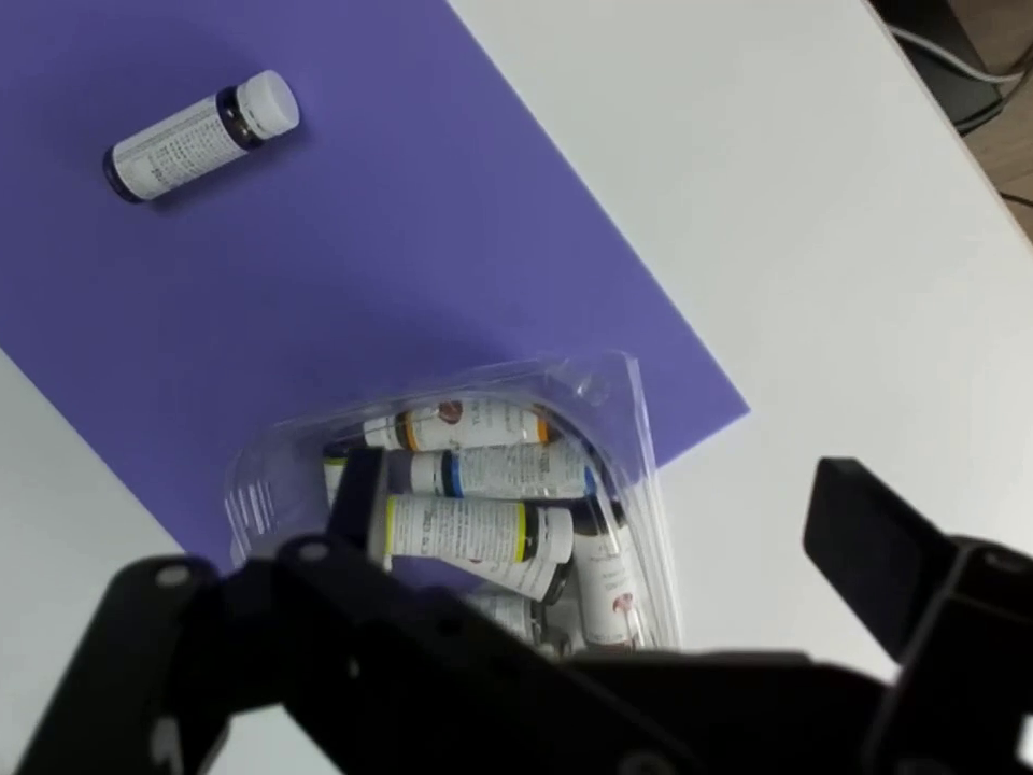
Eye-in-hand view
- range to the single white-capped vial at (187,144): 12 inches
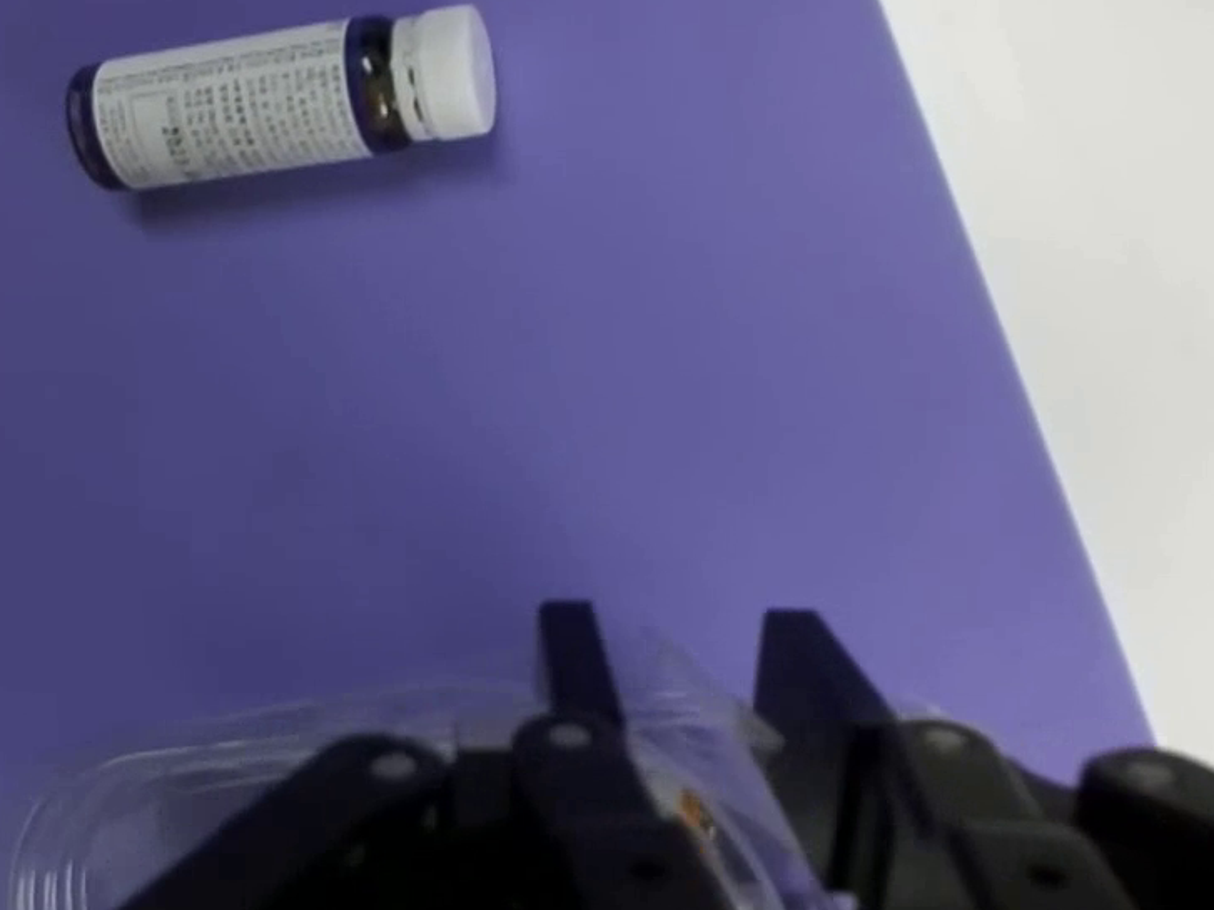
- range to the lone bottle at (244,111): 9 inches
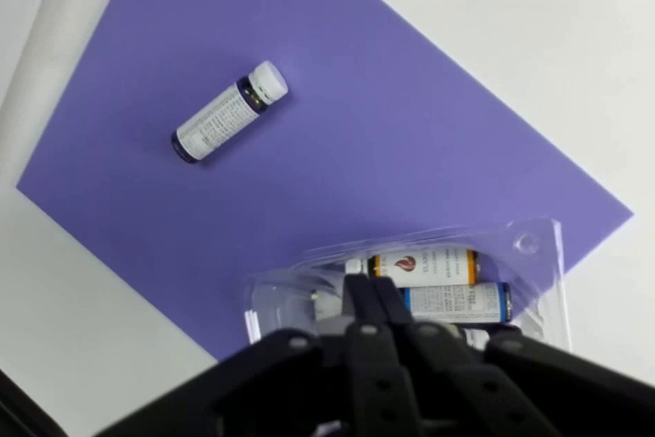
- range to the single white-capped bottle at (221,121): 12 inches
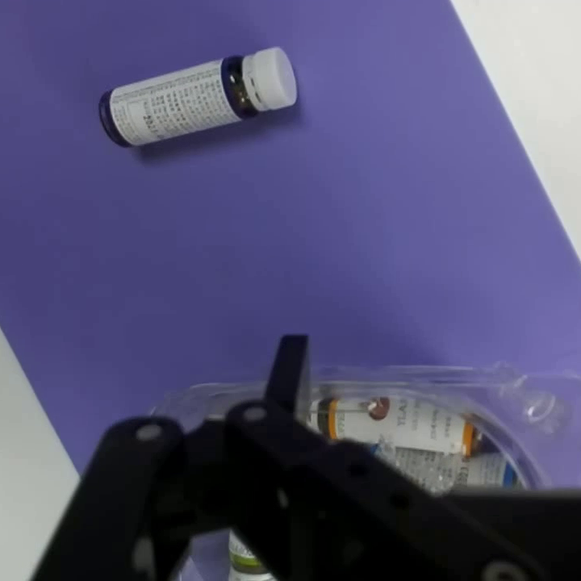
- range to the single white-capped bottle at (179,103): 9 inches
